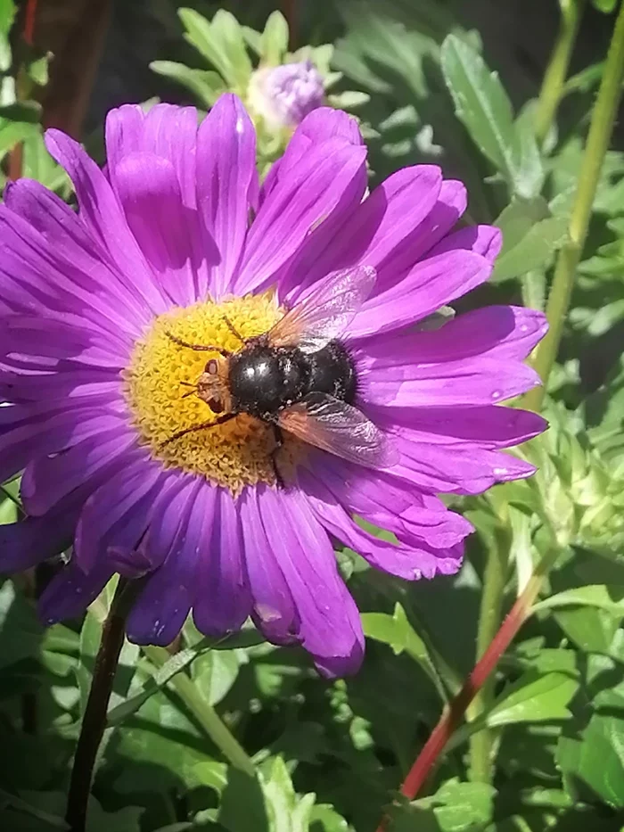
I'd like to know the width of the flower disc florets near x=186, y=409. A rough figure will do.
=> 0.02 m
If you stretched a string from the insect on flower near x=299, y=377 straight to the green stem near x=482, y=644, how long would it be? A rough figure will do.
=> 0.04 m
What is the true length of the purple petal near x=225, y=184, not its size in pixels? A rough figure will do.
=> 0.02 m
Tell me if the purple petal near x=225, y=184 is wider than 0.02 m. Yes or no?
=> no
